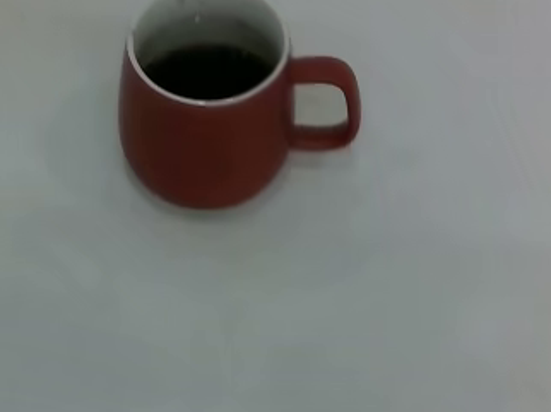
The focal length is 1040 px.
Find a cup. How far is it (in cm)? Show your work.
Location: (201, 137)
Endpoints: (121, 144), (290, 50)
Apparent size = sqrt((290 - 121)**2 + (144 - 50)**2) = 193 px
Actual size ~ 10.1 cm
Depth = focal length * actual size / apparent size = 1040 * 10.1 / 193 = 54.4 cm
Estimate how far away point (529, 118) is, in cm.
60.8
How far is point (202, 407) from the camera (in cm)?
51.9
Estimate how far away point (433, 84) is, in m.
0.620
